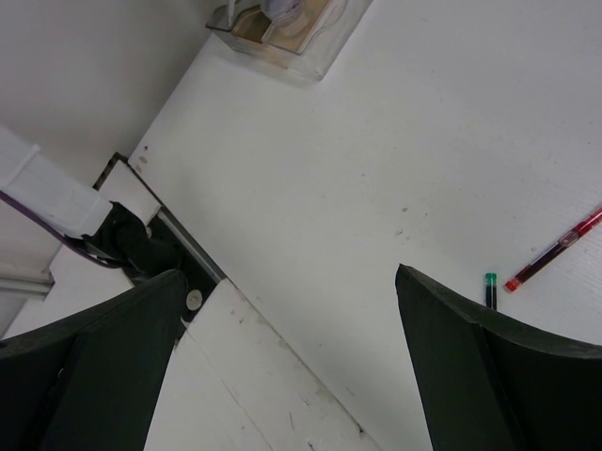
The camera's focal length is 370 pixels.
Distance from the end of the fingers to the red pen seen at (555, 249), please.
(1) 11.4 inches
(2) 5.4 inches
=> (1) 11.4 inches
